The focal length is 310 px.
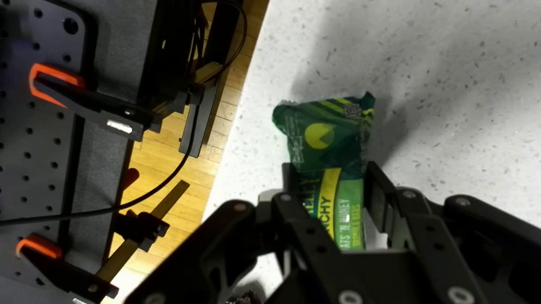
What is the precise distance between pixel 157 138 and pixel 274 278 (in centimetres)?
102.9

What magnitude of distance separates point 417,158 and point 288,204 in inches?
4.04

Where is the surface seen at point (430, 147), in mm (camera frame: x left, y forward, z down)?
(-91, 179, 0)

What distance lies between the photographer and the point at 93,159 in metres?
0.29

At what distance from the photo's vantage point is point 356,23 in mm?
158

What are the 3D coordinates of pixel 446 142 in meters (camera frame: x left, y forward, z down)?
(-0.099, 0.177, -0.003)

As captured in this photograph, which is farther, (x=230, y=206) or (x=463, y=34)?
(x=463, y=34)

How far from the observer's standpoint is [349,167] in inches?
6.23

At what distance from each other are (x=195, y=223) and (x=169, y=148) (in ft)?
1.11

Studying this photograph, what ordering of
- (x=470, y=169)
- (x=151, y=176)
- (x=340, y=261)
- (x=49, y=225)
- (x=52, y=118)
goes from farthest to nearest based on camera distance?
(x=151, y=176) > (x=49, y=225) > (x=52, y=118) > (x=470, y=169) > (x=340, y=261)

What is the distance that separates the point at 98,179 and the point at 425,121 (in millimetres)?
291

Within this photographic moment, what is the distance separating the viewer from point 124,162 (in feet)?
0.97

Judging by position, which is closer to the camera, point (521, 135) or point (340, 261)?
point (340, 261)

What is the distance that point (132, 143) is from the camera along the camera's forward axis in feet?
0.96

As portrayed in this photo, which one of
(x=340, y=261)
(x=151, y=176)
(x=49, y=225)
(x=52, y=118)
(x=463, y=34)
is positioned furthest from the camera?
(x=151, y=176)

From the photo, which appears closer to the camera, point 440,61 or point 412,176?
point 440,61

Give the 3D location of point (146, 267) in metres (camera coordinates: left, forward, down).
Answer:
(0.567, 1.382, 0.534)

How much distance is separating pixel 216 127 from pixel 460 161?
1.00m

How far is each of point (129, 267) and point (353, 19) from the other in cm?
153.5

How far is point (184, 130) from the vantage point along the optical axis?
1077 mm

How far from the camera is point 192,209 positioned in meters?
1.25

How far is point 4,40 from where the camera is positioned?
247 mm

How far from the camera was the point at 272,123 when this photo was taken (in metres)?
0.18
